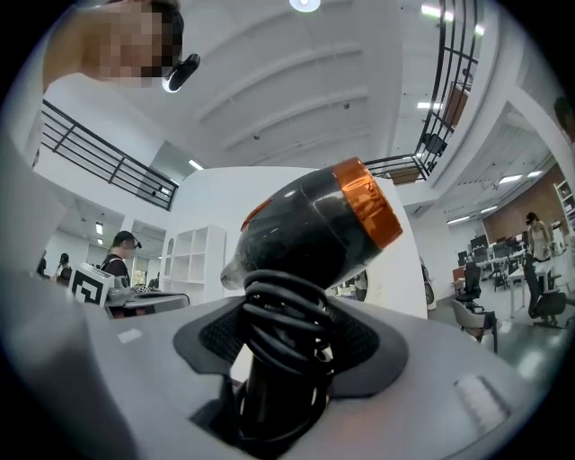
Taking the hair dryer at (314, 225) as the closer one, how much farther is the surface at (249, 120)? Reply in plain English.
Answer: Close to 3.53 metres.
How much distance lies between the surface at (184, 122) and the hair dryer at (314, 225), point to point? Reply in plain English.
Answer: 5.57 metres or so.
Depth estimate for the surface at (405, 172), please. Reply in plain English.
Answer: Around 2.52 metres.
